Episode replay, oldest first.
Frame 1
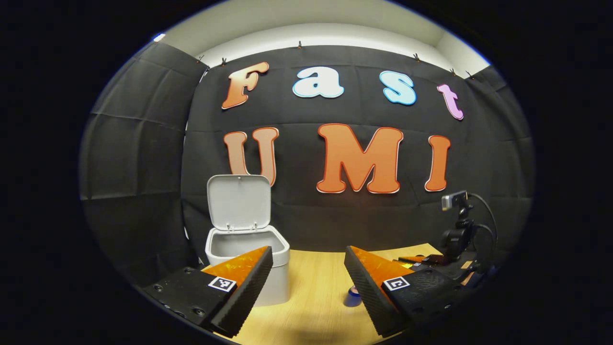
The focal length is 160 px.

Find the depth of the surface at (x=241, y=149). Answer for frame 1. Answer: The surface at (x=241, y=149) sits about 73.1 centimetres away.
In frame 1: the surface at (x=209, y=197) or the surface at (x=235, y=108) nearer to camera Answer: The surface at (x=209, y=197) is in front.
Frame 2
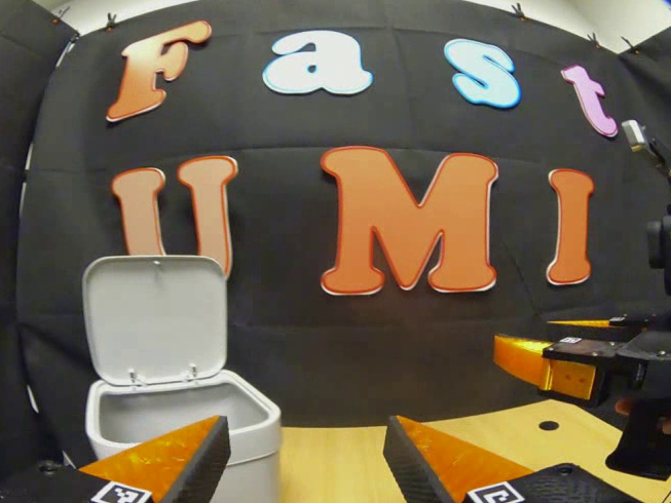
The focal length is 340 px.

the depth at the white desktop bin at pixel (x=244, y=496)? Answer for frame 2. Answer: Looks like 28.7 centimetres.
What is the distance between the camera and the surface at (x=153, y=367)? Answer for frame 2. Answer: Roughly 41.8 centimetres.
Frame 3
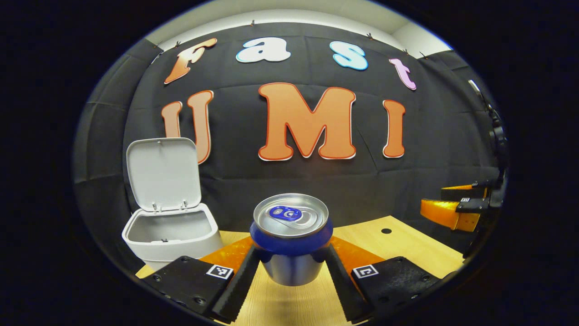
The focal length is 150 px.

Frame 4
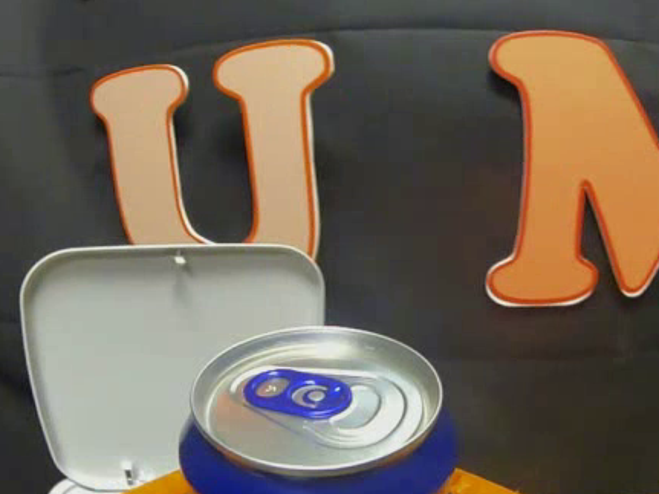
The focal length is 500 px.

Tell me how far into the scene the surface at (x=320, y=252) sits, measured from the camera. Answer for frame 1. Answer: The surface at (x=320, y=252) sits about 76.9 centimetres away.
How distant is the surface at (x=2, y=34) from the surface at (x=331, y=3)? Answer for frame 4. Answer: Approximately 53.8 centimetres.
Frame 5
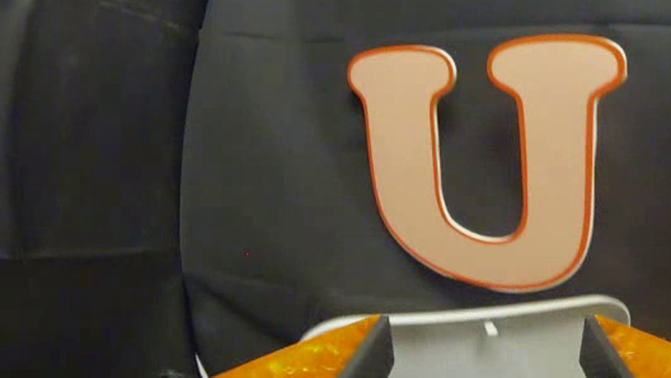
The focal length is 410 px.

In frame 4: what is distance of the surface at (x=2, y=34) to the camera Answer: 58.8 centimetres.
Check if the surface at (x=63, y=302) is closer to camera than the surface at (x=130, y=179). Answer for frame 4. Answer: Yes
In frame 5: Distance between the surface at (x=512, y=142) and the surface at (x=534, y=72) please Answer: Roughly 9.8 centimetres in a straight line.
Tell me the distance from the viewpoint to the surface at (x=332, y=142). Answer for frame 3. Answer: 54.1 centimetres.
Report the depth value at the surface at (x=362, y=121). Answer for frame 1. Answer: That's 62.0 centimetres.
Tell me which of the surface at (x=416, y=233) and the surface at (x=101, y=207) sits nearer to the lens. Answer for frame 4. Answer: Going with the surface at (x=416, y=233).
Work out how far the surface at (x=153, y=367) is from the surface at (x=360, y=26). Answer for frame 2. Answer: approx 99.2 centimetres
